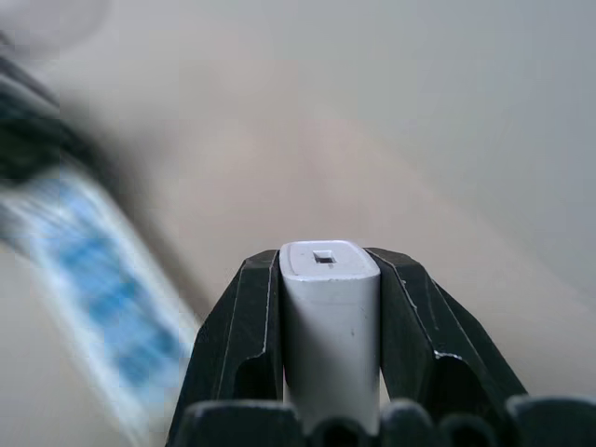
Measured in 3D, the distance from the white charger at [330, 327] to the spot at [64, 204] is 250 millimetres.
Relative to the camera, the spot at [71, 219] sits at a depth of 252 millimetres.
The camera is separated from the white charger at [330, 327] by 76 millimetres.
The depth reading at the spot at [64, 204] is 258 millimetres.
